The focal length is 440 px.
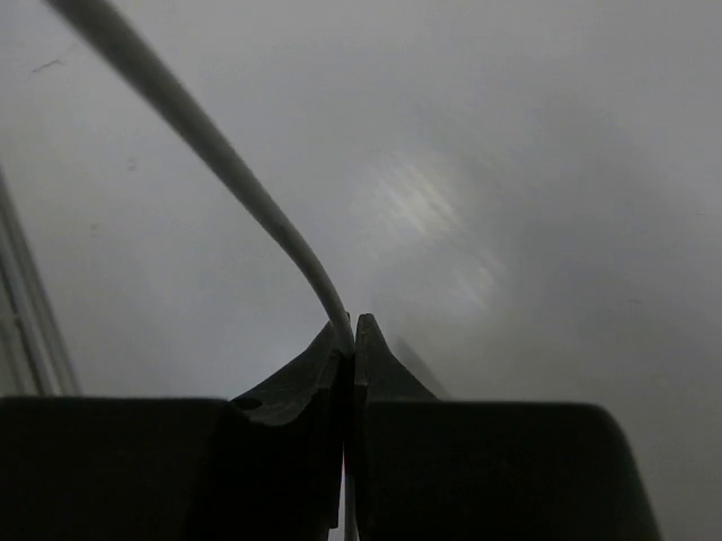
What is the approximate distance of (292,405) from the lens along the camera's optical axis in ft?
0.239

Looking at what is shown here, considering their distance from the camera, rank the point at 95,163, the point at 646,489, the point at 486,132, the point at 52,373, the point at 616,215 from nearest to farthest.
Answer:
the point at 646,489
the point at 616,215
the point at 486,132
the point at 52,373
the point at 95,163

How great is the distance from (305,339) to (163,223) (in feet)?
0.342

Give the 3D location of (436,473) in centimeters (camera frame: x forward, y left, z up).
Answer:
(3.0, -0.4, -1.4)

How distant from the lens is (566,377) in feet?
0.477

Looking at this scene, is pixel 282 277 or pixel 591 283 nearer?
pixel 591 283

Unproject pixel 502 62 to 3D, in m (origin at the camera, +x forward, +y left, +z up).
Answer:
(0.180, -0.054, 0.084)

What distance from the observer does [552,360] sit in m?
0.148

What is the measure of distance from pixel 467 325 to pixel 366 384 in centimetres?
8.4

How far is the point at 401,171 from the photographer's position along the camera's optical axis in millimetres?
184

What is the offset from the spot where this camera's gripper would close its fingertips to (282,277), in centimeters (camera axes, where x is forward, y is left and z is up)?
(4.3, 3.3, 1.5)

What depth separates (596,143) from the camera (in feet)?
0.523

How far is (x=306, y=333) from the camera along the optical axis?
182 millimetres

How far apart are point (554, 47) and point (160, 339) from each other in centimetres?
21.3

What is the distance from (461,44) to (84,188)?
0.221 metres

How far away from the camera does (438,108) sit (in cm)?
18.5

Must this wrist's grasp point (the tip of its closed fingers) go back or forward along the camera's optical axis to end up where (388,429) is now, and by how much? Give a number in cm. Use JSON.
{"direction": "back", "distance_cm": 11.7}

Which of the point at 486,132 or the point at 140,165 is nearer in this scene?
the point at 486,132

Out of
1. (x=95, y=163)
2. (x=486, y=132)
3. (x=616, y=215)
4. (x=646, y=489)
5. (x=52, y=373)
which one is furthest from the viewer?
(x=95, y=163)

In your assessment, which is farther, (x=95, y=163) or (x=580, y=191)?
(x=95, y=163)

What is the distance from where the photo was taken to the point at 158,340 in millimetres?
209

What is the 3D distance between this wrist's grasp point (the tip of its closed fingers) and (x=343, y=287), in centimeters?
3.4

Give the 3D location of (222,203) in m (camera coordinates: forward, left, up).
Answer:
(0.214, 0.072, 0.031)

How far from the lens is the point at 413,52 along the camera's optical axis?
0.196 meters

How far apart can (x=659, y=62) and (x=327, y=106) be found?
0.437 ft

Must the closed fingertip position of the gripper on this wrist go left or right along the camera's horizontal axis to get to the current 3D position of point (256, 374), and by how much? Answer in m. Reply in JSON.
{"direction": "left", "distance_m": 0.042}

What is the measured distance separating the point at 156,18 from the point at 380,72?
164 mm
